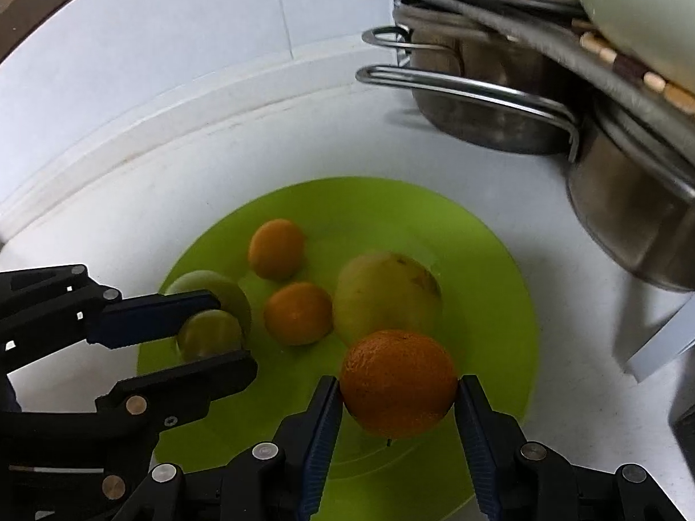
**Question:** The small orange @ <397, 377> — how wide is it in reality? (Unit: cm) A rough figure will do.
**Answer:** 4 centimetres

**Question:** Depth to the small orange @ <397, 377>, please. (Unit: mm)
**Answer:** 107 millimetres

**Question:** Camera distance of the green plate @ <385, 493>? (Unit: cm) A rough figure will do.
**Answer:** 13 centimetres

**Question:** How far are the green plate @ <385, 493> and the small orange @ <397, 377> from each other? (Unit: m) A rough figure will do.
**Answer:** 0.06 metres

